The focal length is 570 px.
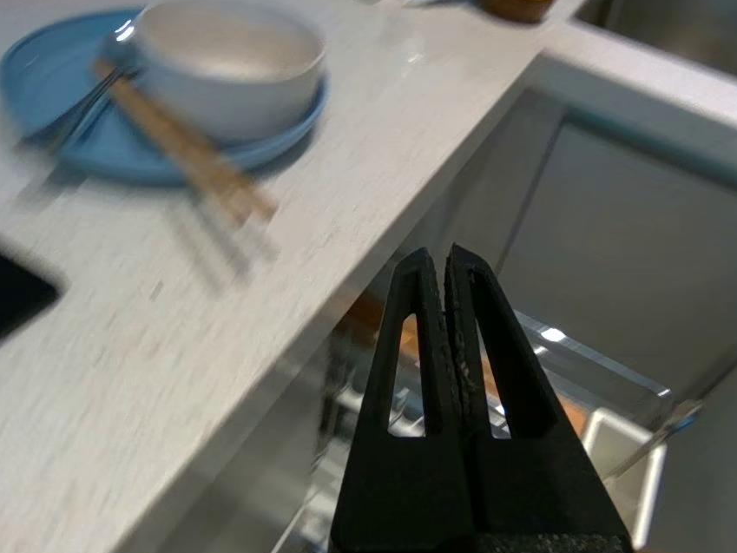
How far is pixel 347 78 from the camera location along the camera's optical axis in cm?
45.9

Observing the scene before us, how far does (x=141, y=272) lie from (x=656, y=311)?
63.2cm

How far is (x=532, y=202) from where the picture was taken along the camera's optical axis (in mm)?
685

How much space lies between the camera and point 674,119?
1.766 ft

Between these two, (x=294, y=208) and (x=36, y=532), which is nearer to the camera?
(x=36, y=532)

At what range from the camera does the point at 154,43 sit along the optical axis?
1.202 ft

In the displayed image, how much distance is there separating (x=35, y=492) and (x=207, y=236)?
0.149 meters

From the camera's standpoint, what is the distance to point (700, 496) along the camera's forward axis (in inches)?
21.79

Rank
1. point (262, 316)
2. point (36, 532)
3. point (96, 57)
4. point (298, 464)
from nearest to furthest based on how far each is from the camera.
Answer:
point (36, 532) → point (262, 316) → point (96, 57) → point (298, 464)

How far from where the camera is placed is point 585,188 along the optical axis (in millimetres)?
642

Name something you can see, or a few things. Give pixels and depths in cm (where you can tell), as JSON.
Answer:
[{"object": "spoon", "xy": [84, 112], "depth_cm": 34.4}, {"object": "bowl", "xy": [227, 65]}]

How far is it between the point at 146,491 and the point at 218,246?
13.5 cm

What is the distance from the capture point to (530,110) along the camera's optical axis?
0.612 metres

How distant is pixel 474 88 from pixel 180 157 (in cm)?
27.3

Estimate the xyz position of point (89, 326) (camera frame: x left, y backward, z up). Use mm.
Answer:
(128, -262, -23)

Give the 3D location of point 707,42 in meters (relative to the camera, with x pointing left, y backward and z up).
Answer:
(-0.542, -0.890, 0.374)

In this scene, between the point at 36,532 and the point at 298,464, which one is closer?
the point at 36,532

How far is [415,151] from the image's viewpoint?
1.300 feet
